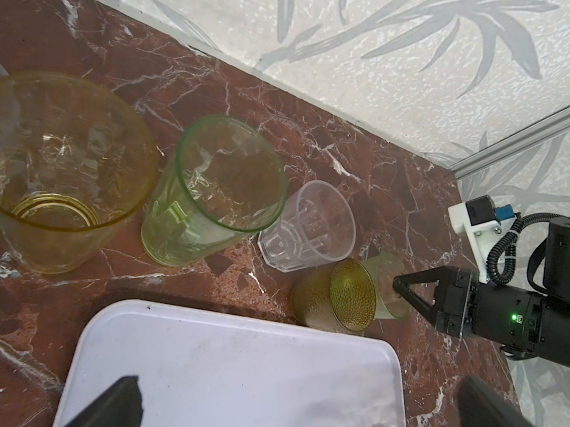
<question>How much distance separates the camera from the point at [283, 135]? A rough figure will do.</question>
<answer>The point at [283, 135] sits about 0.47m away.</answer>
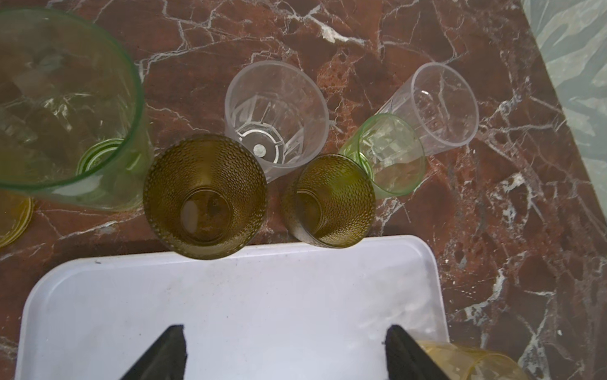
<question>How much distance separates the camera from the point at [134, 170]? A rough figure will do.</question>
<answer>The point at [134, 170] sits about 0.16m away.</answer>
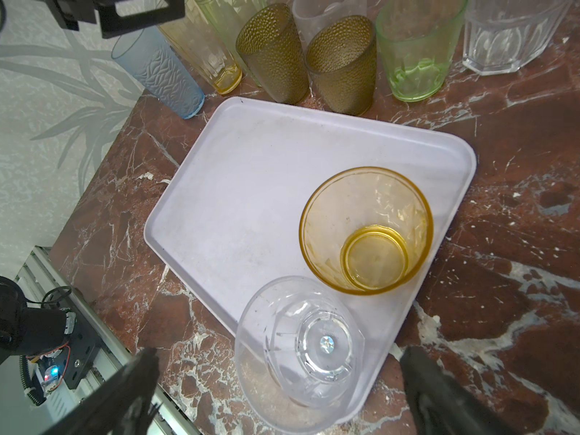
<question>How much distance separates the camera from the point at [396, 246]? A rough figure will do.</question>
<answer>The point at [396, 246] sits about 0.24m away.</answer>
